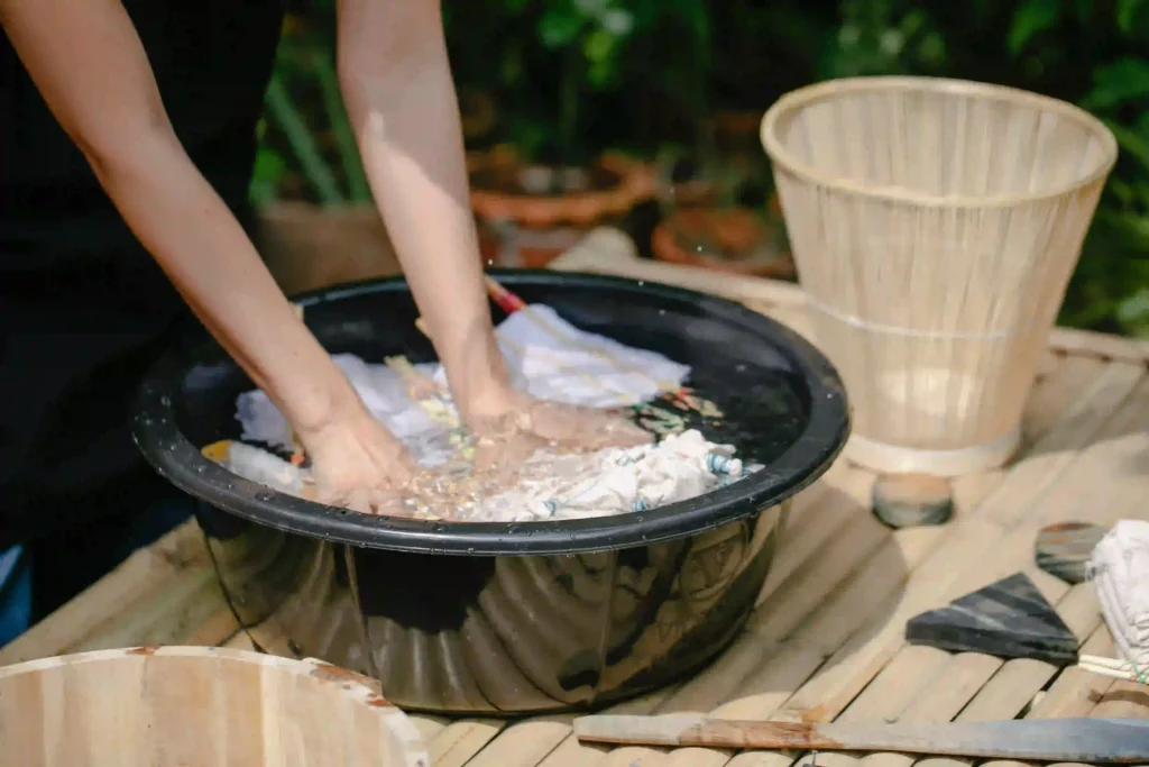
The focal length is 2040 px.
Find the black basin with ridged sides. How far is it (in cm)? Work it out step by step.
Position in the image: (509, 575)
Edges: (210, 546), (830, 460)
Size in pixels = sqrt((830 - 210)^2 + (546 - 460)^2) = 626 px
Physical size: about 43.0 cm
Distance = focal length * physical size / size in pixels = 2040 * 43.0 / 626 = 140.1 cm
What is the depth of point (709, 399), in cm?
160.6
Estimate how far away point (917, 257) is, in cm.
165.0
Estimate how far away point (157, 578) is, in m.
1.574
